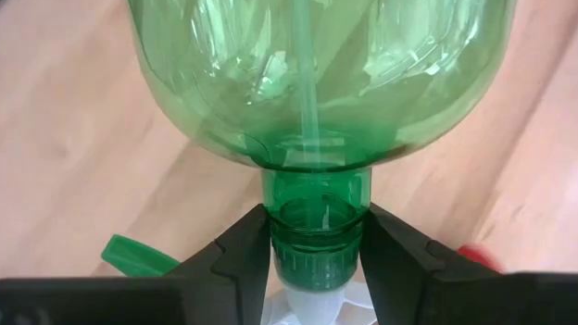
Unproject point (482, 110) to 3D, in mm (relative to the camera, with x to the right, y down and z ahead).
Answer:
(135, -36, 210)

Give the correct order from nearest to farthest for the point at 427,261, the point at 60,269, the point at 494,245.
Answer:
the point at 427,261 < the point at 60,269 < the point at 494,245

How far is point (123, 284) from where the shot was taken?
0.034 meters

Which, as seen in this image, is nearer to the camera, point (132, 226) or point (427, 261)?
point (427, 261)

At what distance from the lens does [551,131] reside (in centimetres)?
21.3

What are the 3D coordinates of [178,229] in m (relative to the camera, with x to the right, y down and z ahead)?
(-0.066, 0.040, 0.178)

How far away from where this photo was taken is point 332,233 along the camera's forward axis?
3.37 inches

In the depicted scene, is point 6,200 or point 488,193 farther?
point 488,193

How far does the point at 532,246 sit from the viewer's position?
0.200 m

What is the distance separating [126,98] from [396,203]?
0.604 feet

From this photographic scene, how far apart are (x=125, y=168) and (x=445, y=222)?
20.5cm

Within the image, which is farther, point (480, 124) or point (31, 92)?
point (480, 124)

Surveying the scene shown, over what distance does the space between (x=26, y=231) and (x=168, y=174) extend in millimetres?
85

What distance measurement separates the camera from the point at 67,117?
0.180 metres

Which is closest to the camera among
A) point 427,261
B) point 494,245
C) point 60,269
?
point 427,261

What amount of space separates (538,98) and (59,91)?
0.323m

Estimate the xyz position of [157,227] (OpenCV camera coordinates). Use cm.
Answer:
(-7.8, 3.9, 17.6)

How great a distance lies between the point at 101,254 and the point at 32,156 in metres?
0.072

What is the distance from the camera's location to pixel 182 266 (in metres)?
0.060

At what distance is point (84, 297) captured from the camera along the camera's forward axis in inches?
1.34

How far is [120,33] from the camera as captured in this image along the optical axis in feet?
0.624

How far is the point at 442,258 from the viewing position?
66mm

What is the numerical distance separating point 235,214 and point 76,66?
5.37 inches
